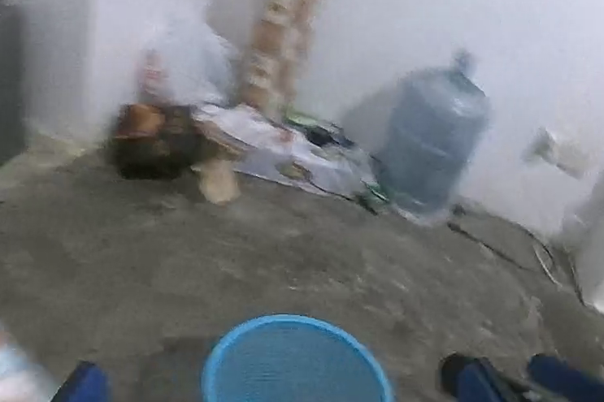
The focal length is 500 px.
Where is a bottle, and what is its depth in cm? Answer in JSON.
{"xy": [442, 114], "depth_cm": 122.4}
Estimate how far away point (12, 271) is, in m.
0.914
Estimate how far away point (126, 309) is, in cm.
92.8
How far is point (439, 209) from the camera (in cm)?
140.5
